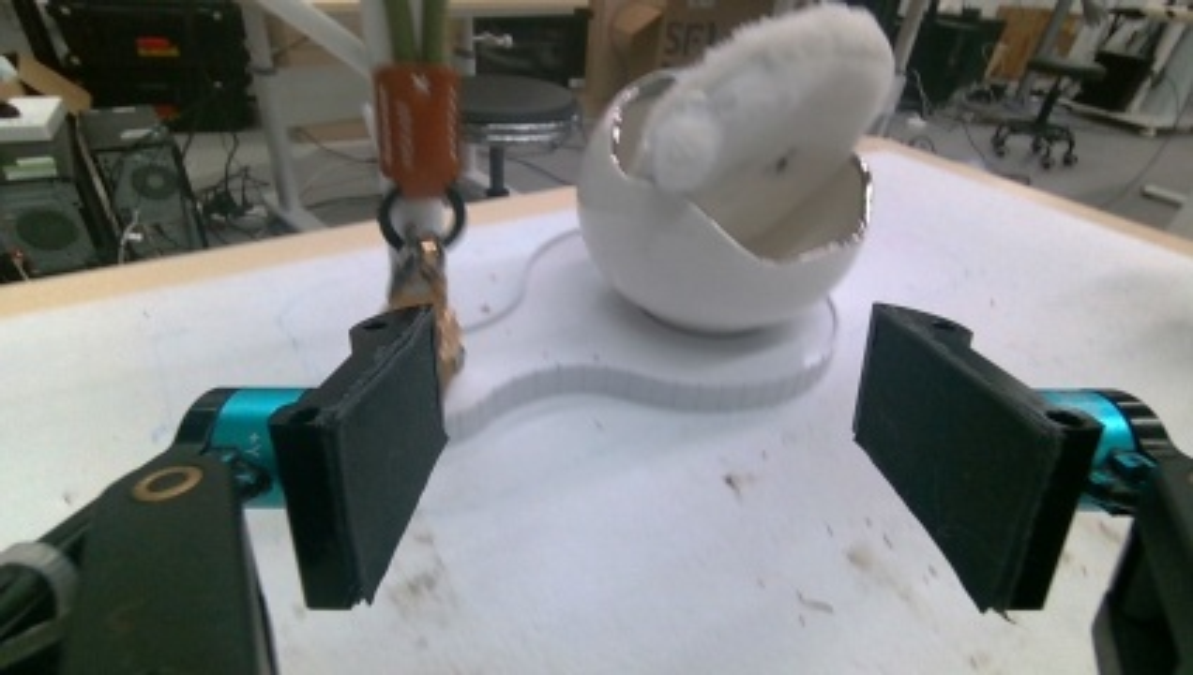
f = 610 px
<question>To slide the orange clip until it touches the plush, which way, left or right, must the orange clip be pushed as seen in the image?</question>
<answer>right</answer>
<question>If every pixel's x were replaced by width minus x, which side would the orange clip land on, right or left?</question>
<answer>right</answer>
